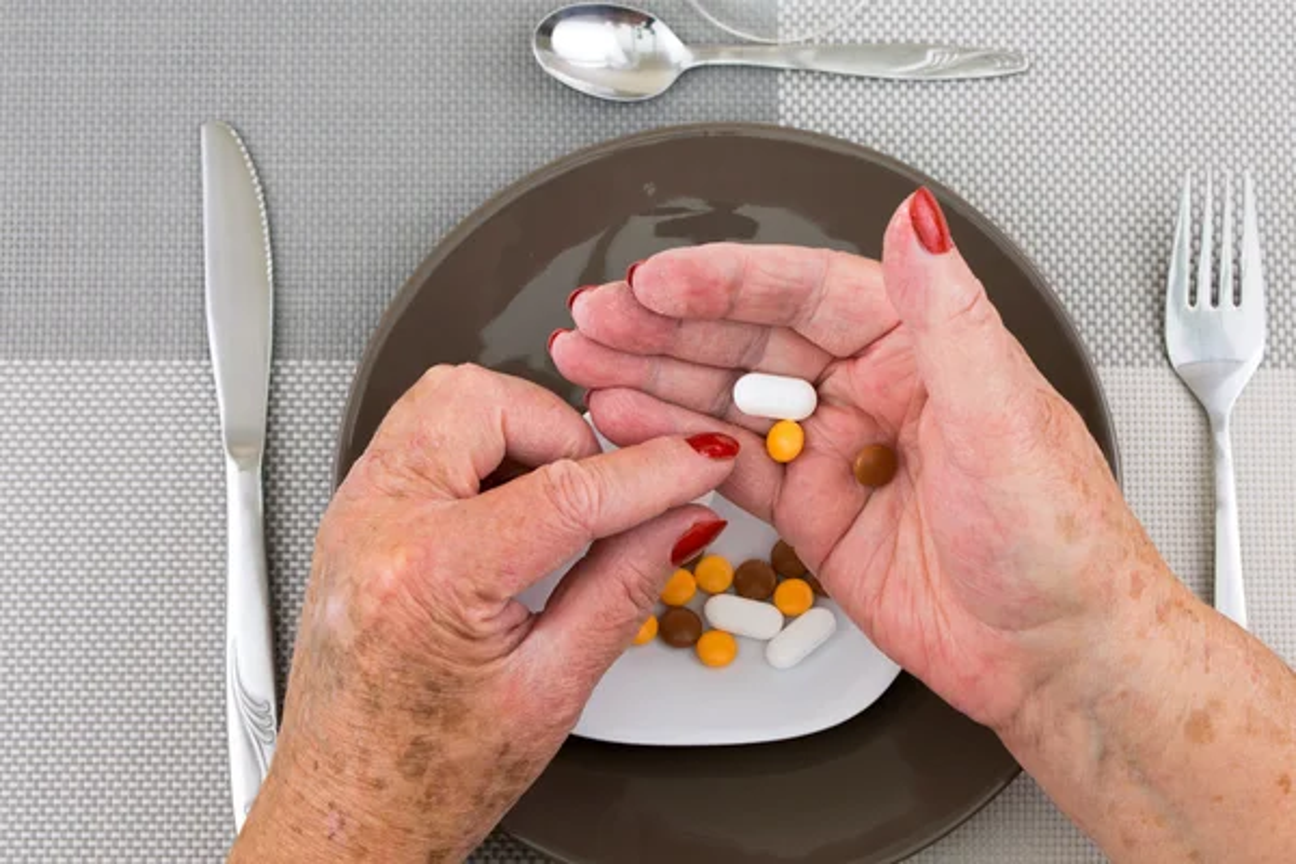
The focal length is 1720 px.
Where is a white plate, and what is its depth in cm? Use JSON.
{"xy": [737, 687], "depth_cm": 50.6}
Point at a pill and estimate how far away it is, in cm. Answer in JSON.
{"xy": [774, 396], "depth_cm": 48.3}
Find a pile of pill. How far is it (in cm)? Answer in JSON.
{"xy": [744, 610], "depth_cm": 50.7}
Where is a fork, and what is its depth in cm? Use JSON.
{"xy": [1219, 351], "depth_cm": 53.2}
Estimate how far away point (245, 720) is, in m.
0.510
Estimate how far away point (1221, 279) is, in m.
0.529
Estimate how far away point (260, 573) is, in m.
0.515
